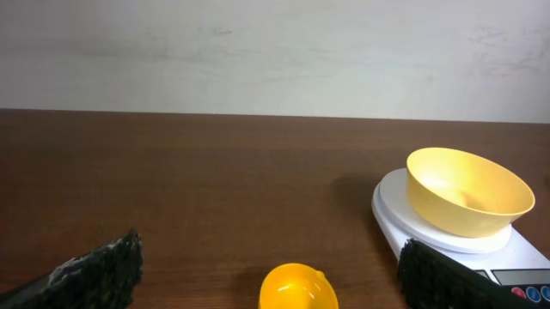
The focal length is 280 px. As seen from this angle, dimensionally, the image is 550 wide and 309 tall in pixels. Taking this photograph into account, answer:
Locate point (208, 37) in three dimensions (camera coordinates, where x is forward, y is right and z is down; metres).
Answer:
(0.538, -0.130, -0.228)

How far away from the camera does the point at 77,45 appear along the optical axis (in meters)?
0.529

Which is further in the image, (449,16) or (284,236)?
(449,16)

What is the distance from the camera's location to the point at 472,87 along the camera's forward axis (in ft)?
2.039

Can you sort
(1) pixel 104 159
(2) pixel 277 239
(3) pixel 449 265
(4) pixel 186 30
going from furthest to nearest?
(4) pixel 186 30, (1) pixel 104 159, (2) pixel 277 239, (3) pixel 449 265

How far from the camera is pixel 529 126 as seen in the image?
0.660 meters

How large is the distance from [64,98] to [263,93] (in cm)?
41.8

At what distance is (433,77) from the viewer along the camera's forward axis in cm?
60.6

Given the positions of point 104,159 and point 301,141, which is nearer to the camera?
point 104,159

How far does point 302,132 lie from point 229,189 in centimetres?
22.7

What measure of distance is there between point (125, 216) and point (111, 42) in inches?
14.75

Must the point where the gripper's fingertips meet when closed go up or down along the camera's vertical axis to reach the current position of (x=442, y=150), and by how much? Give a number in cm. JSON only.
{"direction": "up", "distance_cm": 3.9}

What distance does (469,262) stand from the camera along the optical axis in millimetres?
275

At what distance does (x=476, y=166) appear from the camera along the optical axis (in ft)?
1.102

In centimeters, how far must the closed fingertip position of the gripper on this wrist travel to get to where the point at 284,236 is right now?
23.8

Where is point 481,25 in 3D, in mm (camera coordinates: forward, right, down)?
(556, 416, -262)

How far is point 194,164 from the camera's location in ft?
1.450

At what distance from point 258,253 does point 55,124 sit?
19.37 inches

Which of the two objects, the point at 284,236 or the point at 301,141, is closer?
the point at 284,236

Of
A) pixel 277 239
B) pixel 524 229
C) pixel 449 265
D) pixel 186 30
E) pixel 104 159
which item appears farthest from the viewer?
pixel 186 30

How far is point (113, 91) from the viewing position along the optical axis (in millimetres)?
578

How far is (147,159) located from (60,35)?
313 millimetres

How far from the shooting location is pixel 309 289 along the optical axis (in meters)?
0.249

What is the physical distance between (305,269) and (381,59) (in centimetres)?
48.8

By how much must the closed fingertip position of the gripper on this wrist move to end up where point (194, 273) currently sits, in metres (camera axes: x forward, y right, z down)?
(0.180, -0.079, 0.084)

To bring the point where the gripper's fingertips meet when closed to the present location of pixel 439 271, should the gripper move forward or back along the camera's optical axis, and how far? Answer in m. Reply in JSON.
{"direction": "back", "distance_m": 0.017}

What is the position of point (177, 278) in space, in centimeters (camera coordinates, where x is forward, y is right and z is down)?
(27.0, -9.5, 12.0)
